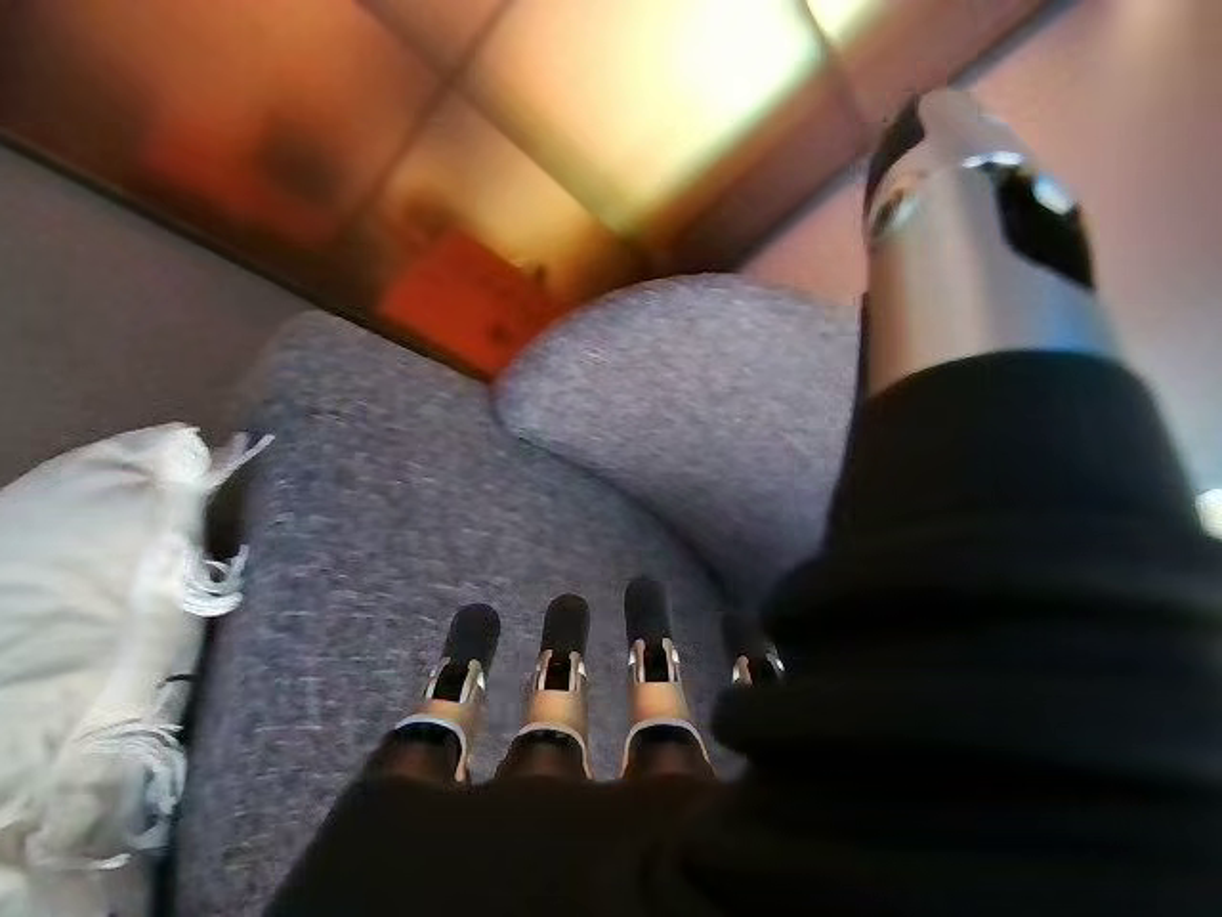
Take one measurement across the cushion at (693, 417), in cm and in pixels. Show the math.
Physical size: about 27.6 cm
Endpoints: (635, 495), (788, 292)
Size in pixels = sqrt((788 - 635)^2 + (495 - 292)^2) = 254 px
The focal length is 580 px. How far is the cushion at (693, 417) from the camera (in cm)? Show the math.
Depth = focal length * physical size / size in pixels = 580 * 27.6 / 254 = 63.0 cm
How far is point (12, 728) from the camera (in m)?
0.266
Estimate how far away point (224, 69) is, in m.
0.763
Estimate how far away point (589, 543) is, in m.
0.576
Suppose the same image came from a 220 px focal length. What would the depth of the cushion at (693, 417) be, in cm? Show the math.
Depth = focal length * physical size / size in pixels = 220 * 27.6 / 254 = 23.9 cm
